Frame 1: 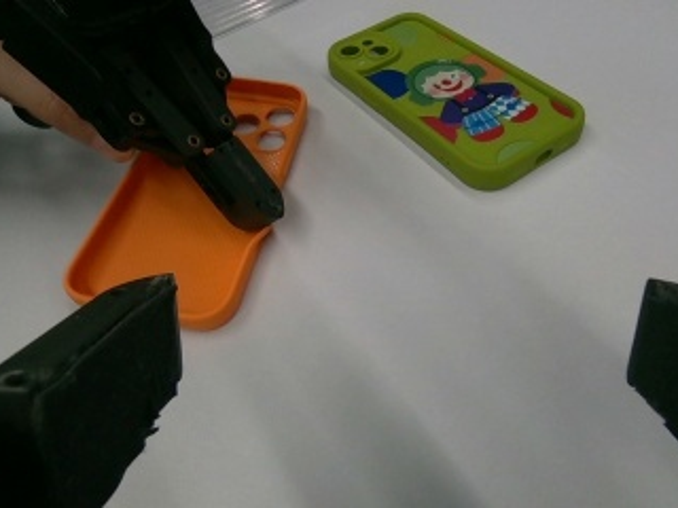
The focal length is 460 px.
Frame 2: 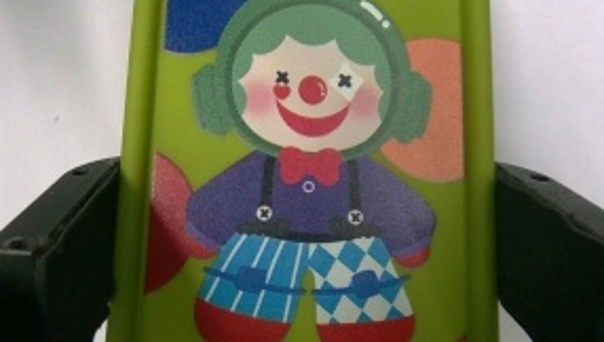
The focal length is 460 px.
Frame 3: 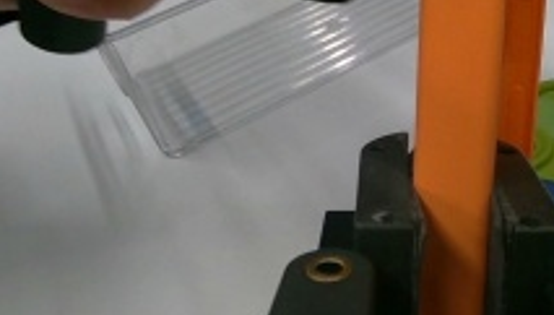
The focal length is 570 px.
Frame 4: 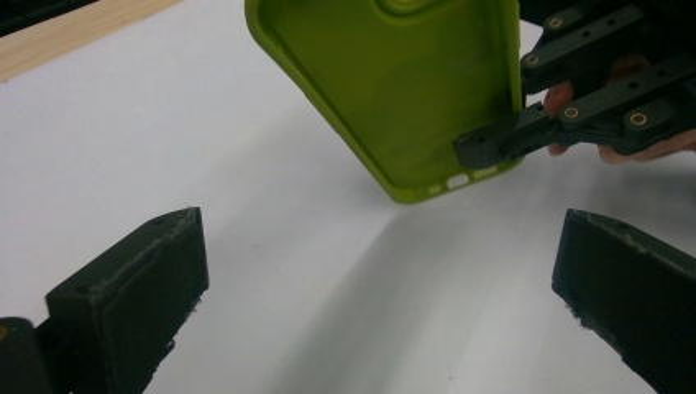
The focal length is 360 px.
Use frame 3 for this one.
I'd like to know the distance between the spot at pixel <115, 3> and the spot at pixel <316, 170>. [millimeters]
133 millimeters

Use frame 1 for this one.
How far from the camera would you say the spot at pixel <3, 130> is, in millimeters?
310 millimeters

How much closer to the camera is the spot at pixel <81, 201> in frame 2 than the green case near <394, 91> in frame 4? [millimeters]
80 millimeters

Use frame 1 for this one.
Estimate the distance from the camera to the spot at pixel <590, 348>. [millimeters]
168 millimeters

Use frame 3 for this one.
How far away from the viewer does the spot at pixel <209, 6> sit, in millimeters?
425 millimeters

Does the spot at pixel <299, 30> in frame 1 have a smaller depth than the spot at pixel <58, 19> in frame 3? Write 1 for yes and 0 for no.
0

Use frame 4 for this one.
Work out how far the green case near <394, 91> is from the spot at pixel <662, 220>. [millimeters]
243 millimeters

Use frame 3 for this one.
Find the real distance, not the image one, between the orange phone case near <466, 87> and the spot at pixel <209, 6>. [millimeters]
381 millimeters

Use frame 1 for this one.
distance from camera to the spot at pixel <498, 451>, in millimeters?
152 millimeters

